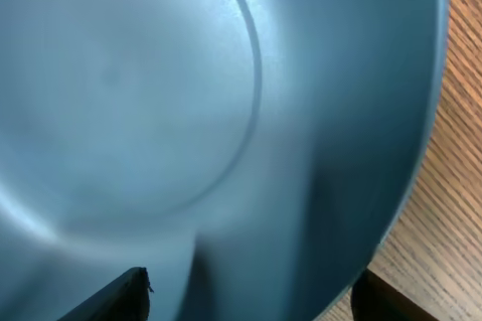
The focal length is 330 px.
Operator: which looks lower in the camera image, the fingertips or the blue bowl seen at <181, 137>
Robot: the fingertips
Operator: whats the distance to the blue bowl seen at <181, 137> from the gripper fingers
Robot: 63 mm
